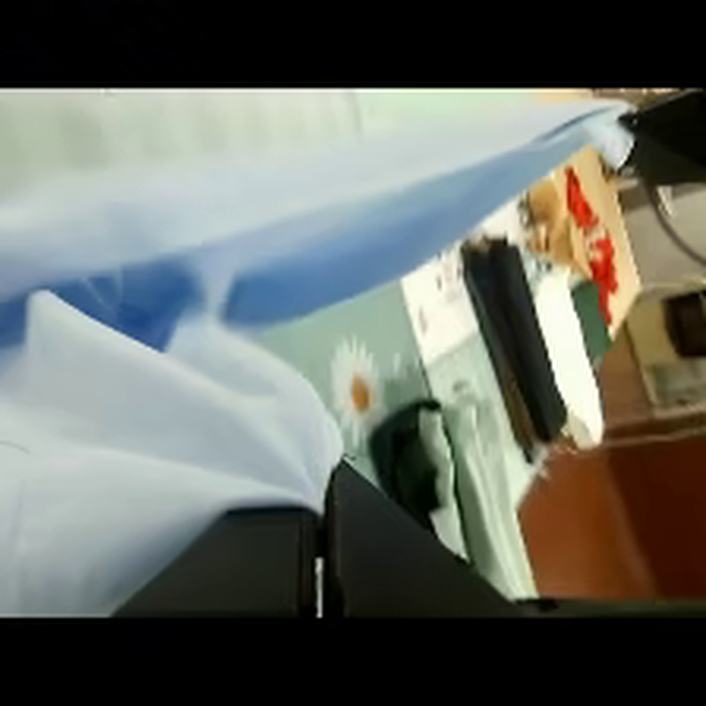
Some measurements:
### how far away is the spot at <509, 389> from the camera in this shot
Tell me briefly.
Along the camera's viewing axis, the spot at <509, 389> is 4.0 feet out.

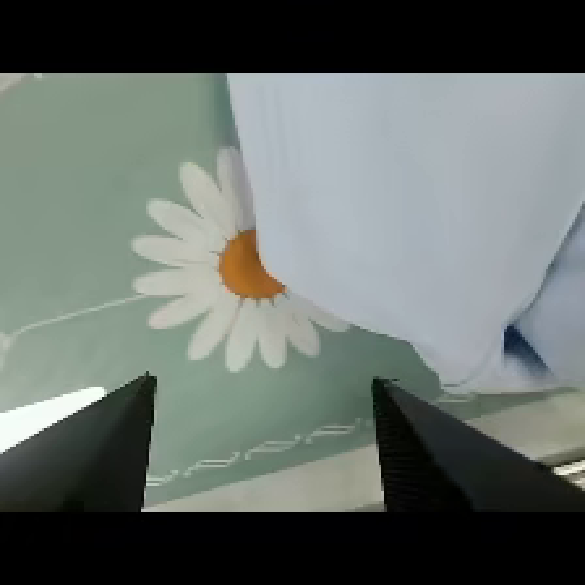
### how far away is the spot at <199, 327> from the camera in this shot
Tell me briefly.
Along the camera's viewing axis, the spot at <199, 327> is 1.0 feet out.

